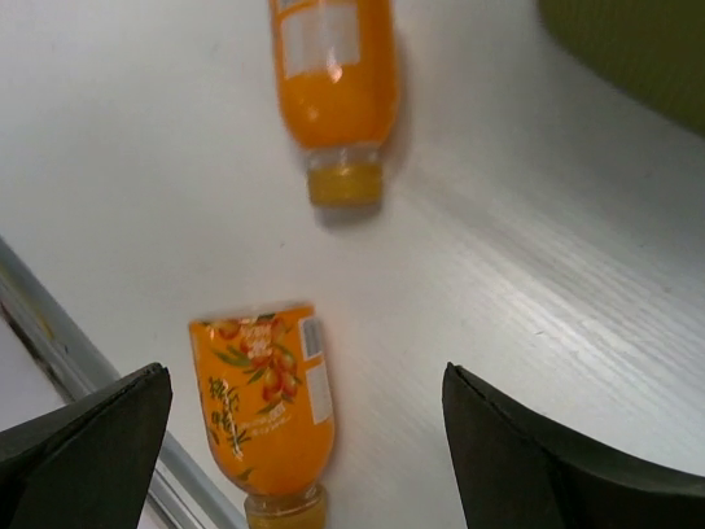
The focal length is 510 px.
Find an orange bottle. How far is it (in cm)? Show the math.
Position in the image: (336, 68)
Opposite edges: (280, 105), (398, 95)
Span in pixels = √((398 − 280)² + (105 − 95)²) = 118 px
Actual span ≈ 5.9 cm
Depth = focal length × actual span / span in pixels = 510 × 5.9 / 118 = 25.5 cm
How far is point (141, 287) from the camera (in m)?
0.329
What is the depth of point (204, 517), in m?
0.300
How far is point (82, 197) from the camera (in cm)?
35.2
